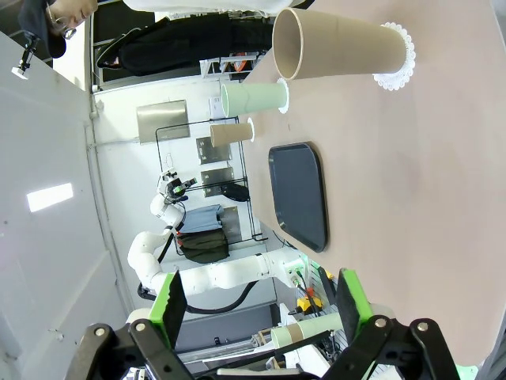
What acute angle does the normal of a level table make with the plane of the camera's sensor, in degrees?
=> 14°
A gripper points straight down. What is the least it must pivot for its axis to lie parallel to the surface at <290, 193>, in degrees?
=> 90°
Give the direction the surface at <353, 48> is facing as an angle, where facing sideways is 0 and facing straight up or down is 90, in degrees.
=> 4°
